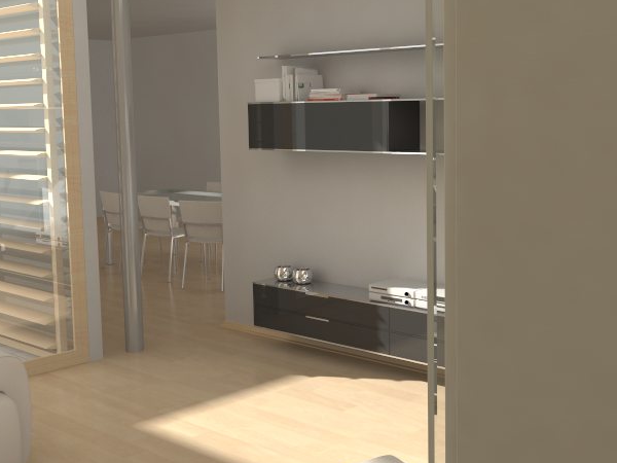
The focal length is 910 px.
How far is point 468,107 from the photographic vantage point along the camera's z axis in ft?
1.22

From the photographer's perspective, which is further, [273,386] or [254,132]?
[254,132]

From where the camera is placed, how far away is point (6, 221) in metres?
5.53

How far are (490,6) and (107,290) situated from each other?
27.1ft

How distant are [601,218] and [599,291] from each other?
3cm

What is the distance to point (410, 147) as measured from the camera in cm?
537

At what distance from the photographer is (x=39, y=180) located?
18.6 feet

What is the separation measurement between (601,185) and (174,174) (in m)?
13.2

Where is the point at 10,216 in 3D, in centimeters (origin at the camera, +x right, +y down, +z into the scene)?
(-179, -9, 555)

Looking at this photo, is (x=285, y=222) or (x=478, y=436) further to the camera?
(x=285, y=222)

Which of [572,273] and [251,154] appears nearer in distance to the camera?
[572,273]

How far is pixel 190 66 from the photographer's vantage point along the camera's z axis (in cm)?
1284

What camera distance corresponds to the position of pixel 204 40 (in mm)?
12577

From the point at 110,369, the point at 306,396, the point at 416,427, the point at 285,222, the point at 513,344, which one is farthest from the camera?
the point at 285,222

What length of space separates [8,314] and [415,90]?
2.80 meters

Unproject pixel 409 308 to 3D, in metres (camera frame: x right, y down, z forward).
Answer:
(0.59, 0.44, 5.26)

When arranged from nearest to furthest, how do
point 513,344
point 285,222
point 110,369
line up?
point 513,344, point 110,369, point 285,222

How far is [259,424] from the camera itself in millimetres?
4745

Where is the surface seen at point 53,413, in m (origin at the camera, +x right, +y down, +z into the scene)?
(-1.38, 0.98, 5.02)

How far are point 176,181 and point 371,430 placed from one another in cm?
919

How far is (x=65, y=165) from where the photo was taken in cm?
578

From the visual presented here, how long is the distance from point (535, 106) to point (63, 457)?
14.3 ft

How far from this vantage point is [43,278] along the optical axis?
5.74m
